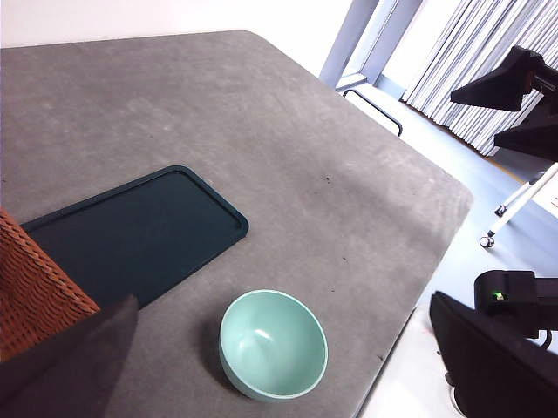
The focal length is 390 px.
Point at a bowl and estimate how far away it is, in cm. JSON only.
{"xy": [272, 346], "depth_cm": 46.8}
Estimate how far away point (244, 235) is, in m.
0.58
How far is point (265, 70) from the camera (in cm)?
101.1
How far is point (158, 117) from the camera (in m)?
0.70
